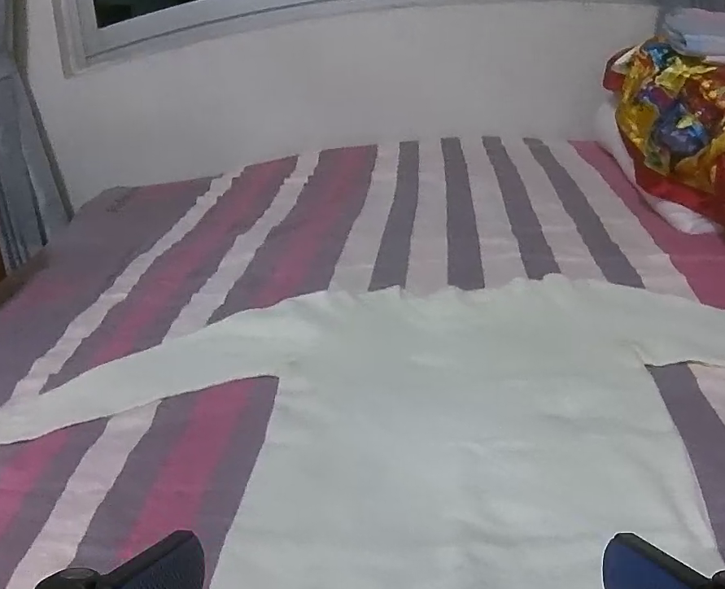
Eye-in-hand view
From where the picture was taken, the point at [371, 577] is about 15.4 in away.
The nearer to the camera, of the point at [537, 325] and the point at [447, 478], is the point at [447, 478].
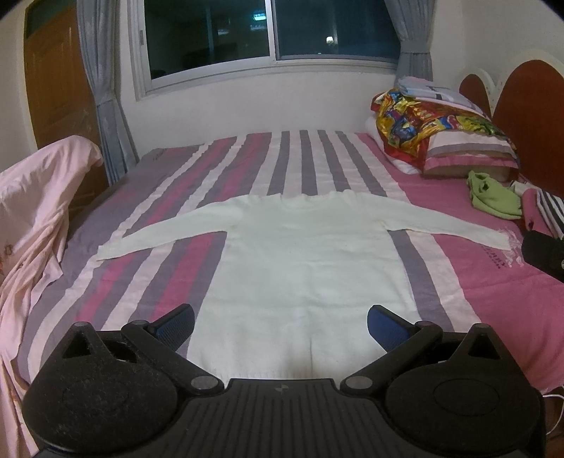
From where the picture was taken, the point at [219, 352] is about 14.3 in away.
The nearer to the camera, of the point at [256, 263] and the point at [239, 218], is the point at [256, 263].
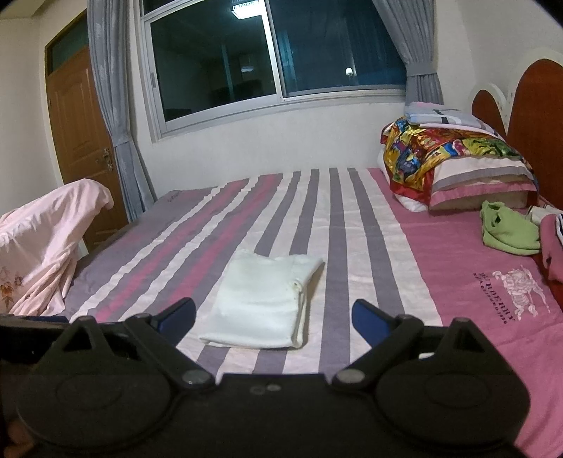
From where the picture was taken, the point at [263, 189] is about 52.4 in away.
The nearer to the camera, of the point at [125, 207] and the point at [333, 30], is the point at [333, 30].
